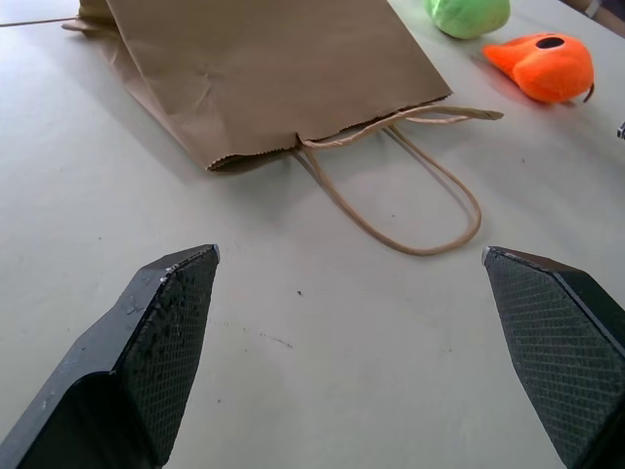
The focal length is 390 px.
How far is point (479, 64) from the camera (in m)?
0.359
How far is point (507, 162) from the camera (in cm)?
26.8
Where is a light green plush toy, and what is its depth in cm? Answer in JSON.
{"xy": [461, 19], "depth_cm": 35.6}
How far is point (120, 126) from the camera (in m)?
0.200
